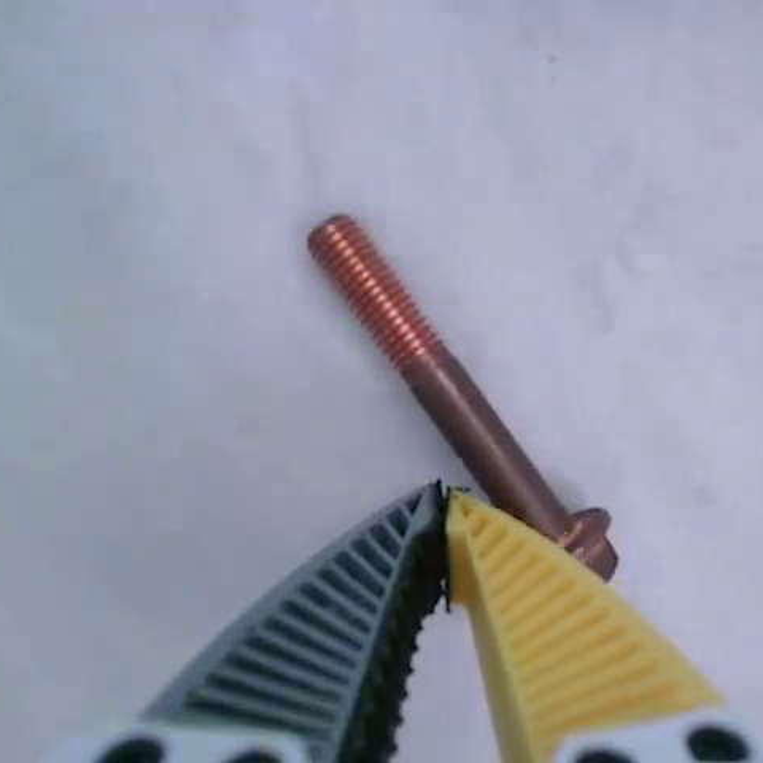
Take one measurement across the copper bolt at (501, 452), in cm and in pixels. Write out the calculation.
Physical span ≈ 8.0 cm
Endpoints: (311, 230), (609, 578)
Span in pixels = √((609 - 311)² + (578 - 230)²) = 458 px
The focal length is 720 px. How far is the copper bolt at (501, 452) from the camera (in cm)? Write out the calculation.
Depth = focal length × physical span / span in pixels = 720 × 8.0 / 458 = 12.6 cm
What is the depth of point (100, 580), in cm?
14.5
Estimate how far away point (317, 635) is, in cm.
9.0
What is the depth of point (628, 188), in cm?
12.0
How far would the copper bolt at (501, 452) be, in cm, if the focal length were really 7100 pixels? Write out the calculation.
Depth = focal length × physical span / span in pixels = 7100 × 8.0 / 458 = 124.0 cm
